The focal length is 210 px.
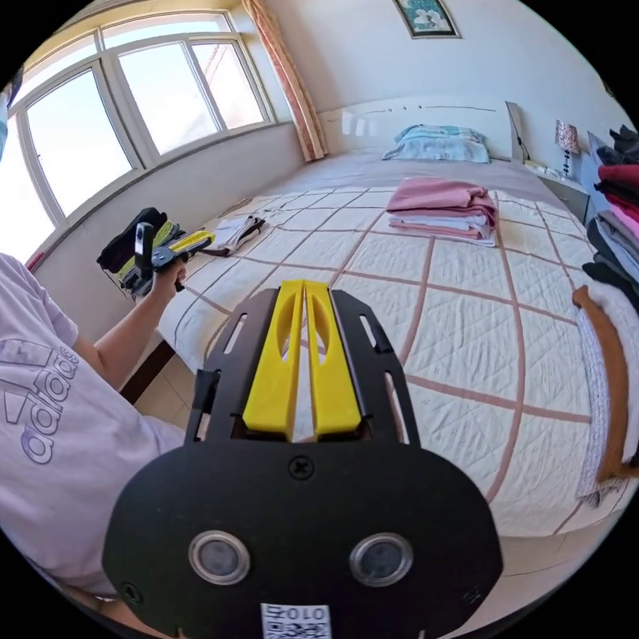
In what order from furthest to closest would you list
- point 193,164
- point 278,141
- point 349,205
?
point 278,141
point 193,164
point 349,205

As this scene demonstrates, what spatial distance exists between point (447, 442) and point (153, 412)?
67.54 inches

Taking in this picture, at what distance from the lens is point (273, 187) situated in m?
1.515

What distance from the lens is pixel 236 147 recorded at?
134.7cm

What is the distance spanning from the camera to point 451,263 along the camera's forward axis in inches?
17.43

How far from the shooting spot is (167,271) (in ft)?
1.248

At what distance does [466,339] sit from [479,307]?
0.090 metres

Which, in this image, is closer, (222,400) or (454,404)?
(222,400)

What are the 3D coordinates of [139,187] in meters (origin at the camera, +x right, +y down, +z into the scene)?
(-1.199, -0.874, 0.907)

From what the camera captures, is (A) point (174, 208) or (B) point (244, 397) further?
(A) point (174, 208)

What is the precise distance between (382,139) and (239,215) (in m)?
1.835

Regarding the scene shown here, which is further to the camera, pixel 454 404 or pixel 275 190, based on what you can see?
pixel 275 190

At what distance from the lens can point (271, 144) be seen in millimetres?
1593

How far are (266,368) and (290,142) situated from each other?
8.384 ft

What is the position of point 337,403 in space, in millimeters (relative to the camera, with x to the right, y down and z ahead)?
(6, 28, 67)

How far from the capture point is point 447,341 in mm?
322

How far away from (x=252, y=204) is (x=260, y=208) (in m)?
0.209

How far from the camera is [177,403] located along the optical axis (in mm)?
1162

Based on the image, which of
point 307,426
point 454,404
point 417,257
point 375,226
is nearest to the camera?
point 454,404

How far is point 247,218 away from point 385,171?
3.254ft

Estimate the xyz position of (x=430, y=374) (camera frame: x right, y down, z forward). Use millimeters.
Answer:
(172, 86, 298)

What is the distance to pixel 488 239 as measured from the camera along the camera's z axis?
437 millimetres

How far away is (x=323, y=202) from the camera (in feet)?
3.040
